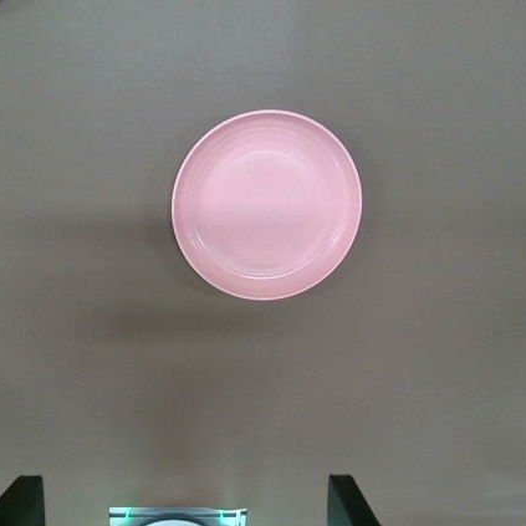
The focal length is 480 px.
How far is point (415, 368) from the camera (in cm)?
61.0
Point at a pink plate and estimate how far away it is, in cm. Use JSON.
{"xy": [267, 187], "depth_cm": 51.2}
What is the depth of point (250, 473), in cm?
65.7
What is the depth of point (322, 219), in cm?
52.5
